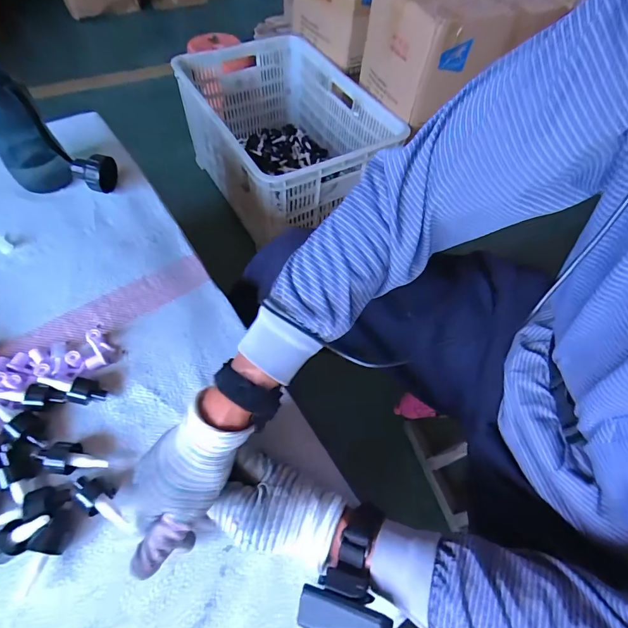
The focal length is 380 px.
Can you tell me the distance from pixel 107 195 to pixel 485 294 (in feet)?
1.99

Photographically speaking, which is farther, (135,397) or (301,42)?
(301,42)

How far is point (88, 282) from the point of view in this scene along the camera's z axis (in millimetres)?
540

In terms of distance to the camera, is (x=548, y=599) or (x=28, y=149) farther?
(x=28, y=149)

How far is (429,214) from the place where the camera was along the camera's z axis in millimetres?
299

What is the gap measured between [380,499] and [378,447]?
4.27 inches

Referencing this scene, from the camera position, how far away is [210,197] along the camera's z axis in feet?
4.33

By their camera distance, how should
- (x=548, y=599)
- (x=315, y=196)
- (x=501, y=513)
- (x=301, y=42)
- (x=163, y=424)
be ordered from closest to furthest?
(x=548, y=599) → (x=163, y=424) → (x=501, y=513) → (x=315, y=196) → (x=301, y=42)

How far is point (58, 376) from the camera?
17.86 inches

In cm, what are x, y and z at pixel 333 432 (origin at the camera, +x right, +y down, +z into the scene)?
(4.5, 26.9, 88.9)

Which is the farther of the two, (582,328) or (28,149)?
(28,149)

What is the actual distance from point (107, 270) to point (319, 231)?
38.3 centimetres

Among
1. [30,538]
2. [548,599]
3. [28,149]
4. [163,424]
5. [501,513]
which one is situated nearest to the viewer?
[548,599]

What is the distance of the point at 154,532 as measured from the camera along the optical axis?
0.32m

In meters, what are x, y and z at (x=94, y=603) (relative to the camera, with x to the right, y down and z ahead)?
(-0.199, 0.261, 0.356)

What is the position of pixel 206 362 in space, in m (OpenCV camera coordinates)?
(-0.136, 0.059, 0.484)

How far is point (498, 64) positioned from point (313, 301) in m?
0.22

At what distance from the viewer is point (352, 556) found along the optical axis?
32.8cm

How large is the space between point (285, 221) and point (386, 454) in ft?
2.11

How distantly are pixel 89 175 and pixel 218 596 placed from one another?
600 millimetres

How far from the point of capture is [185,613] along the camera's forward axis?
0.36m

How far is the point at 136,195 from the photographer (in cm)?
63.2

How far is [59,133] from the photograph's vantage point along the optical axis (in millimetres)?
745
